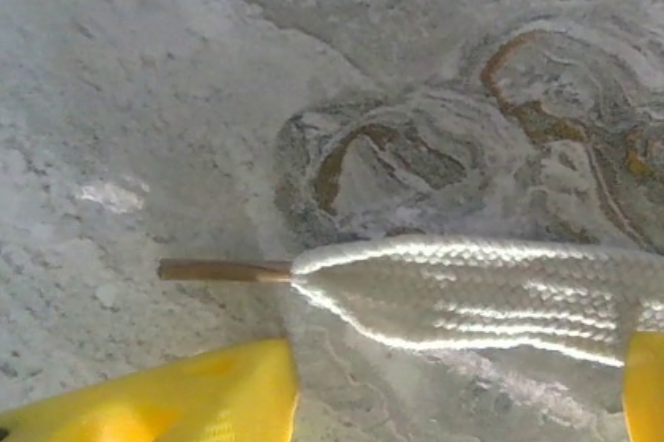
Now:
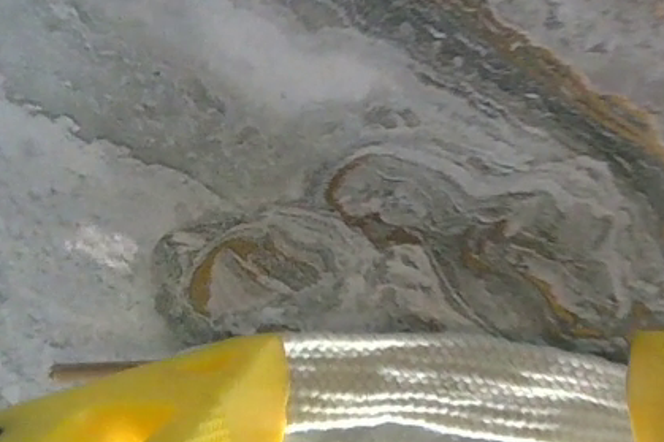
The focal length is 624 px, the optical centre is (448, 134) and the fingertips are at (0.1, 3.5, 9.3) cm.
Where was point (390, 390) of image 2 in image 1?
[533, 308]
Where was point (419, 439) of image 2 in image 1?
[554, 365]
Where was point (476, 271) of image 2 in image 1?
[639, 176]
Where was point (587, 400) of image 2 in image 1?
out of view
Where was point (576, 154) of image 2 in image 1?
out of view
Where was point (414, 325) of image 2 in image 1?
[563, 235]
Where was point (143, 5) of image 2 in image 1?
out of view
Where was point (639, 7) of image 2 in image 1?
out of view
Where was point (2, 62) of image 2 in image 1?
out of view
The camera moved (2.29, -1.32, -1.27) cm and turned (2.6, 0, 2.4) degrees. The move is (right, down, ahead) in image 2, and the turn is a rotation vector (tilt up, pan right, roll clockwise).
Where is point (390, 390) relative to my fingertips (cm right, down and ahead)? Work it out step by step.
Same point in image 1: (533, 308)
Lens distortion: small
With the camera's turn undone = (533, 308) rotated by (-2.6, 0, -2.4) degrees = (542, 335)
Disparity in x = 542 - 390 = 152 px
Pixels from centre = 542 - 448 = 94 px
Depth = (focal length * move right - pixels from centre * move ahead) / disparity = (624 * 2.29 - 94 * (-1.27)) / 152 = (1428.96 - (-119.38)) / 152 = 1548.34 / 152 = 10.2 cm
Right of the camera = (x - centre x) * depth / focal length = (390 - 448) * 10.2 / 624 = -0.9 cm
Down from the camera = (y - centre y) * depth / focal length = (390 - 134) * 10.2 / 624 = 4.2 cm
From the fingertips = (right, down, depth) - fingertips = (-0.9, 4.2, 10.2) - (0.1, 3.5, 9.3) = (-1.0, 0.7, 0.9) cm
If I closed now, would that point be between the fingertips? maybe
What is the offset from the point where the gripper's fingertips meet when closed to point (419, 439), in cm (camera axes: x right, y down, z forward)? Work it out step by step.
Same point in image 1: (554, 365)
Lens distortion: small
With the camera's turn undone = (554, 365) rotated by (-2.6, 0, -2.4) degrees = (566, 393)
Disparity in x = 566 - 419 = 147 px
Pixels from centre = 566 - 448 = 118 px
Depth = (focal length * move right - pixels from centre * move ahead) / disparity = (624 * 2.29 - 118 * (-1.27)) / 147 = (1428.96 - (-149.86)) / 147 = 1578.82 / 147 = 10.7 cm
Right of the camera = (x - centre x) * depth / focal length = (419 - 448) * 10.7 / 624 = -0.5 cm
Down from the camera = (y - centre y) * depth / focal length = (439 - 134) * 10.7 / 624 = 5.2 cm
From the fingertips = (right, down, depth) - fingertips = (-0.5, 5.2, 10.7) - (0.1, 3.5, 9.3) = (-0.6, 1.7, 1.4) cm
If I closed now, would that point be between the fingertips? no
